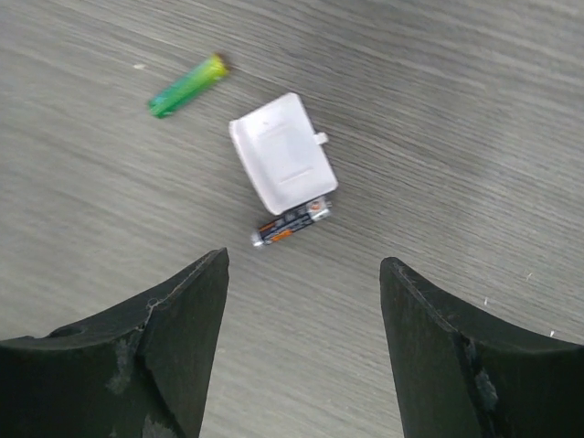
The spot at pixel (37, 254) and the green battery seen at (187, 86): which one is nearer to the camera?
green battery seen at (187, 86)

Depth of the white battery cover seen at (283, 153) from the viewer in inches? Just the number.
7.4

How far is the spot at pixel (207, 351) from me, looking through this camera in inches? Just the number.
4.8

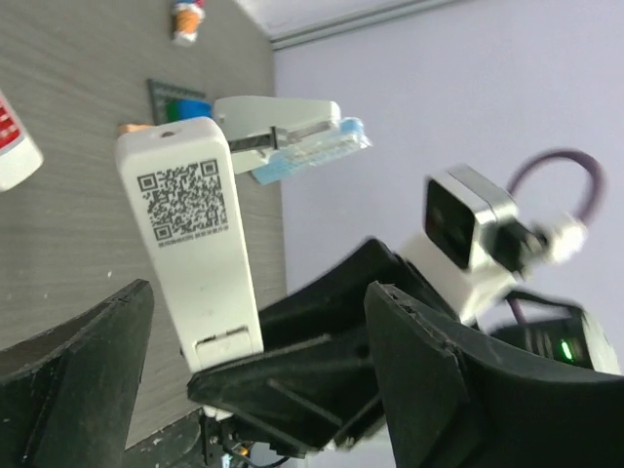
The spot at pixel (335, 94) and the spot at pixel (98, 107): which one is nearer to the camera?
spot at pixel (98, 107)

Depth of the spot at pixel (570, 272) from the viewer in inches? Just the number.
31.8

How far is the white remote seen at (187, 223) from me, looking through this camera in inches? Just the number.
5.5

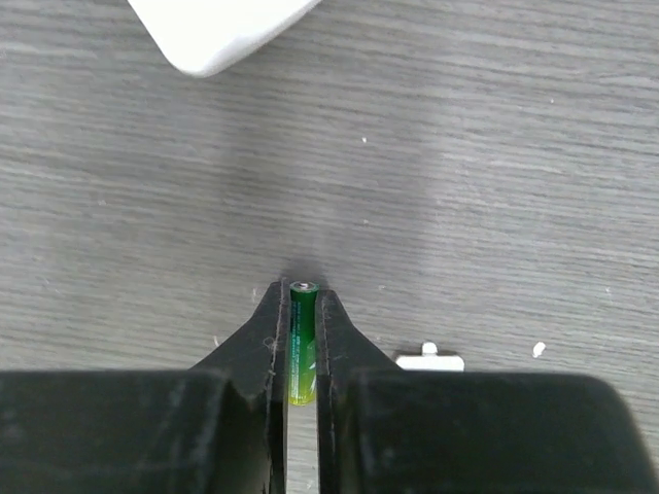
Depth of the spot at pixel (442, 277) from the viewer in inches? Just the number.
6.0

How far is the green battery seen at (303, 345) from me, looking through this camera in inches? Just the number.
5.3

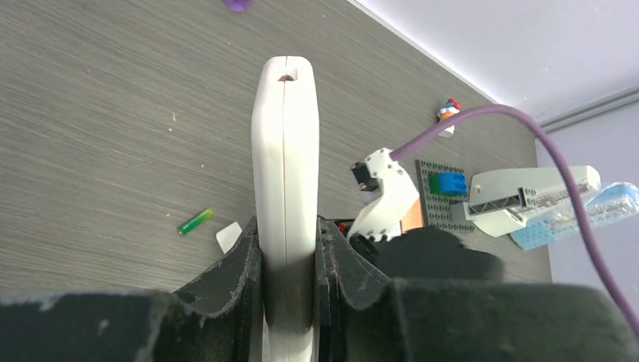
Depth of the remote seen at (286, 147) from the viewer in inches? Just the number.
3.4

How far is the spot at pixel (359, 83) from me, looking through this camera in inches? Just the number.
25.7

